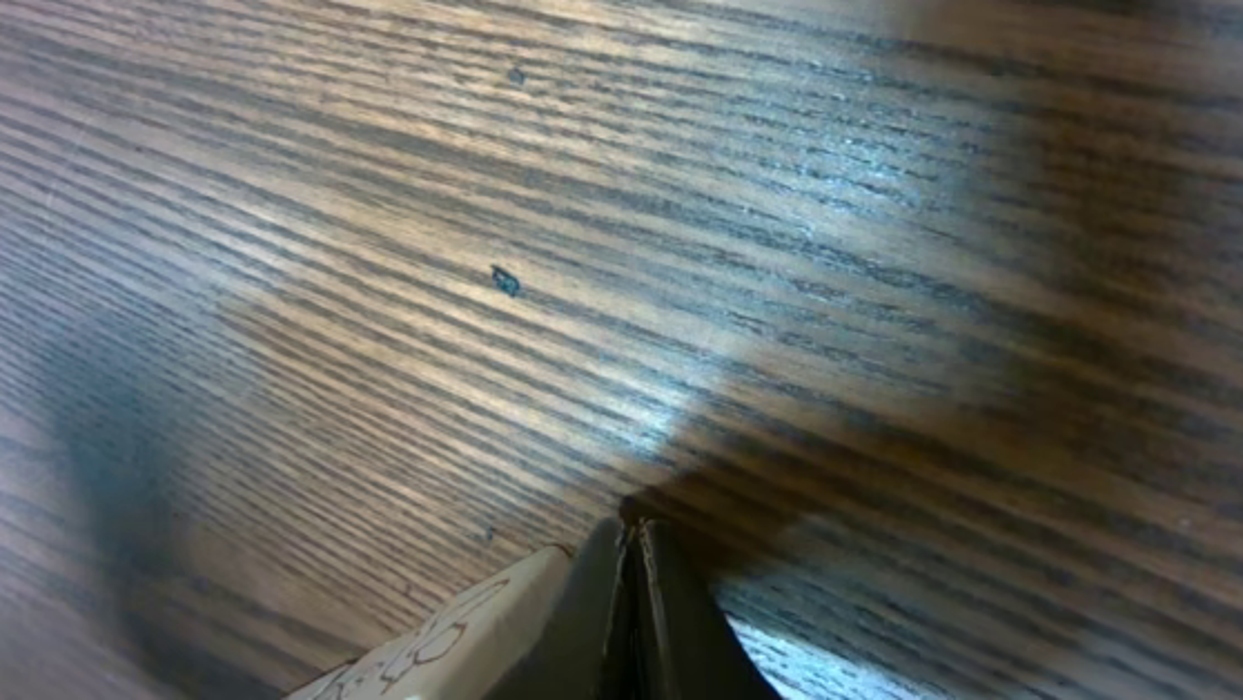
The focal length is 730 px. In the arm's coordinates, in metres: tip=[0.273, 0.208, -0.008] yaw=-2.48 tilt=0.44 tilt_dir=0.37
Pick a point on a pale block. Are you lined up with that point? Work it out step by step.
Pale block: at (446, 652)
Spot straight below the gripper: (639, 543)
Error right in the picture ≈ -0.018 m
Error up in the picture ≈ -0.008 m
Picture right, in the arm's axes = (cos(yaw), sin(yaw)) = (cos(-2.48), sin(-2.48)) = (-0.789, -0.614)
Picture up, in the arm's axes = (-sin(yaw), cos(yaw)) = (0.614, -0.789)
Move = error right · picture right + error up · picture up = -0.018 · (-0.789, -0.614) + (-0.008) · (0.614, -0.789) = (0.009, 0.017) m
New position = tip + move = (0.273, 0.208) + (0.009, 0.017) = (0.282, 0.225) m
Length of the move = √(0.009² + 0.017²) = 0.019 m
Lined up (within 0.02 m)? 0.019 < 0.02, so yes
